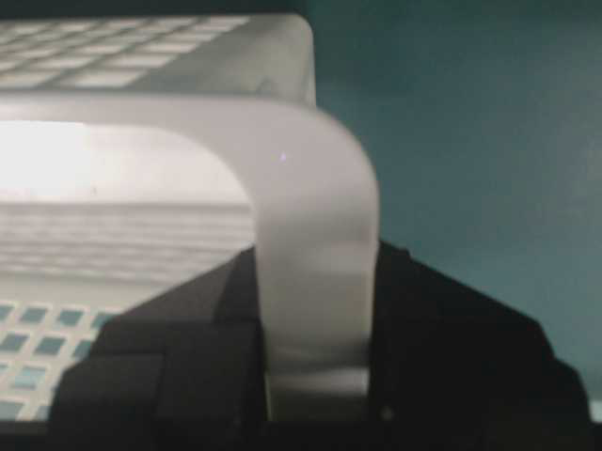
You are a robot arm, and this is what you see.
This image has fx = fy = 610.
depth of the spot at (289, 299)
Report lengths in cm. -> 9.9
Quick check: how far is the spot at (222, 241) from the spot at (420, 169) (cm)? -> 7.9
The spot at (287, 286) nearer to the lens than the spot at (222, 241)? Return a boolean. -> True
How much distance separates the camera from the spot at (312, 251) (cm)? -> 9.5
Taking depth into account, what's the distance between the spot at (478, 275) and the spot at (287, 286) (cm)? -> 14.6
